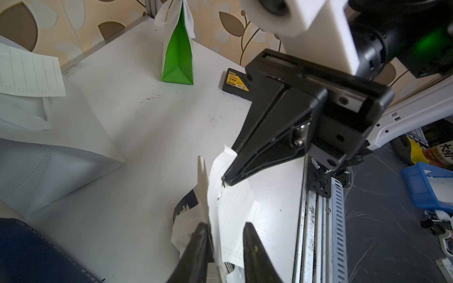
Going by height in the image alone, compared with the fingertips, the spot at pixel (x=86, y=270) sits lower.
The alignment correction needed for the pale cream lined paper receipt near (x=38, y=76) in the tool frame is 27.1 cm to the left and 6.4 cm up.
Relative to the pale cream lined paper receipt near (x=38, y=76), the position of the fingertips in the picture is lower.
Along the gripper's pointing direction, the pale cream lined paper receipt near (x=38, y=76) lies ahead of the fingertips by 18.2 cm.
